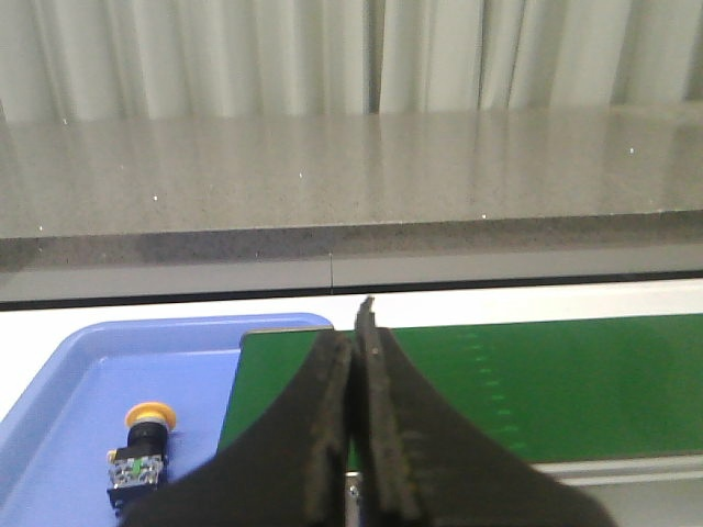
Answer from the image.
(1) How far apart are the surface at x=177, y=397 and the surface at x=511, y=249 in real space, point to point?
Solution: 39.8 centimetres
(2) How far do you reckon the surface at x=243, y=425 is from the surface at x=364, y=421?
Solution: 29.7 centimetres
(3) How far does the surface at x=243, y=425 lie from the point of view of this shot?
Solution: 36.5 centimetres
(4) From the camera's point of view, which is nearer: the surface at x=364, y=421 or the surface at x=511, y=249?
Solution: the surface at x=364, y=421
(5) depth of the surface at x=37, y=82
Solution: 115.8 centimetres
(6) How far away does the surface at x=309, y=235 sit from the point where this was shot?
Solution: 61.6 centimetres
